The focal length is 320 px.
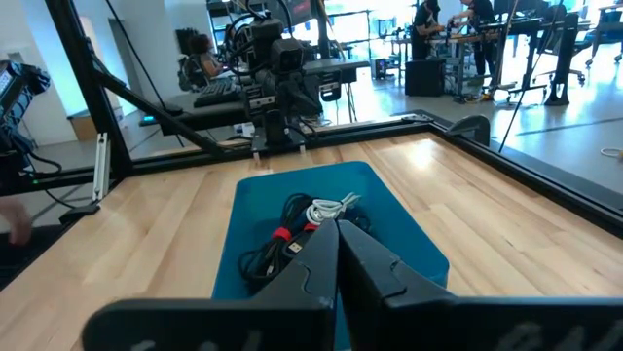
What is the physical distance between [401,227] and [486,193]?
213mm

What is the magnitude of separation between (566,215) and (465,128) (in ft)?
1.002

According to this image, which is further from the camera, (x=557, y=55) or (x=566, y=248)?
(x=557, y=55)

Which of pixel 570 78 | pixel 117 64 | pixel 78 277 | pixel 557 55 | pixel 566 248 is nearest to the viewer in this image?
pixel 566 248

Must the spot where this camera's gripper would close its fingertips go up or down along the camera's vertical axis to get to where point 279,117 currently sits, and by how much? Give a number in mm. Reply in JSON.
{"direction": "up", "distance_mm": 155}

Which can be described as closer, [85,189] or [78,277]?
[78,277]

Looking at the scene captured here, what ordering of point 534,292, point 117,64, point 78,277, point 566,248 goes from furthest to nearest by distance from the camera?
point 117,64 → point 78,277 → point 566,248 → point 534,292

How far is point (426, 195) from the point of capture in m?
0.484

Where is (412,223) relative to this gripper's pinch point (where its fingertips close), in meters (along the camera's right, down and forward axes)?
(0.089, 0.027, 0.202)

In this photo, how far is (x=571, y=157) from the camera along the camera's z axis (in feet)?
8.148

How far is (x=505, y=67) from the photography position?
3.995m

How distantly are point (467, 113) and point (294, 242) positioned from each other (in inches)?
153.99

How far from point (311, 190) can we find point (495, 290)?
10.07 inches

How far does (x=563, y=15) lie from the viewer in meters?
3.439

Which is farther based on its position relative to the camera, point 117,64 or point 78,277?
point 117,64

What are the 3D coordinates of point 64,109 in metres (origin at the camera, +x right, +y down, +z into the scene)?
(-3.161, -0.871, 4.011)

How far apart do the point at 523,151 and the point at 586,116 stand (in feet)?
4.115

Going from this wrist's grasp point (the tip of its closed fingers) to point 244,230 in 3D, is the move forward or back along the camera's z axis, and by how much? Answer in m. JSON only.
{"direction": "forward", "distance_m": 0.283}

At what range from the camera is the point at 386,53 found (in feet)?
15.323

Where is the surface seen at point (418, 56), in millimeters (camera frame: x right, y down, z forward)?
(1432, -1628, 4219)

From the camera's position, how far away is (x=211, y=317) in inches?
1.36

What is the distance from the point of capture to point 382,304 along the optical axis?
61 millimetres

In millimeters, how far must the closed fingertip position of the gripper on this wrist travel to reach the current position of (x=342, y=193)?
359

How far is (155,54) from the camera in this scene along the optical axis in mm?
4496

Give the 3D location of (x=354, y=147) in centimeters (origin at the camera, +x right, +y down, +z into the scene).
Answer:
(9.9, -6.8, 71.8)

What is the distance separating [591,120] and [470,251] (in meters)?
3.905

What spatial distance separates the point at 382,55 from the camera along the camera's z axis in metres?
4.672
